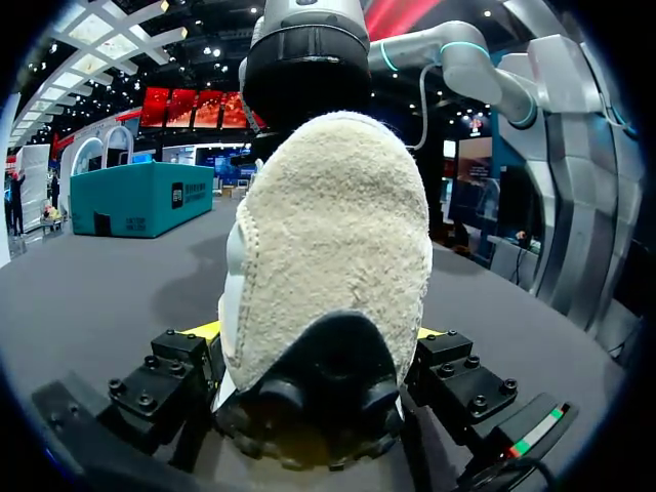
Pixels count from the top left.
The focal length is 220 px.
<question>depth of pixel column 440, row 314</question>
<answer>180 millimeters.</answer>
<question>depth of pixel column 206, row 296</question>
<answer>178 millimeters.</answer>
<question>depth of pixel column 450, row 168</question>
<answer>3828 millimeters.</answer>
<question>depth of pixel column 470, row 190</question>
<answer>3211 millimeters.</answer>
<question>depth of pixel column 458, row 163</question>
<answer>3518 millimeters.</answer>
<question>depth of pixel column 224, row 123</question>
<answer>4962 millimeters.</answer>
